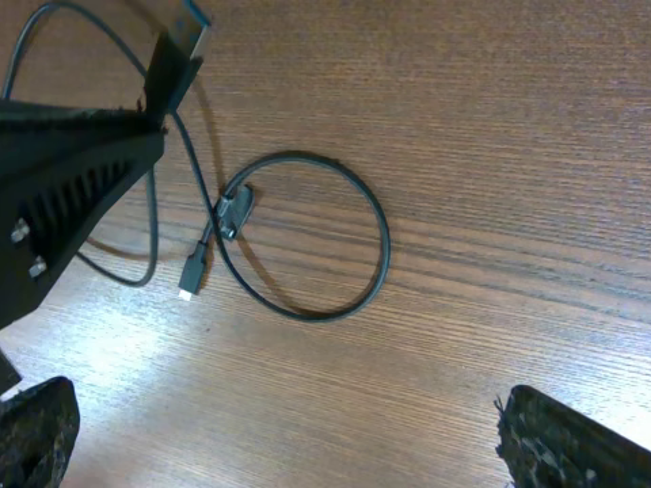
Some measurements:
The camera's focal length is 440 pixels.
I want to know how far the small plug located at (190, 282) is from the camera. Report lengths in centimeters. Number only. 27.4
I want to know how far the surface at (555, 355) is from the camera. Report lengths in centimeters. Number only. 22.5
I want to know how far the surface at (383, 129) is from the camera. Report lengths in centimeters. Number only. 22.4
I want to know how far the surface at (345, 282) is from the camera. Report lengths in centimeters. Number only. 24.8
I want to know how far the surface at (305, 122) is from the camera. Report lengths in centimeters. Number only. 23.4
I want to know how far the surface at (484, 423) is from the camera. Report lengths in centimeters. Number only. 24.3
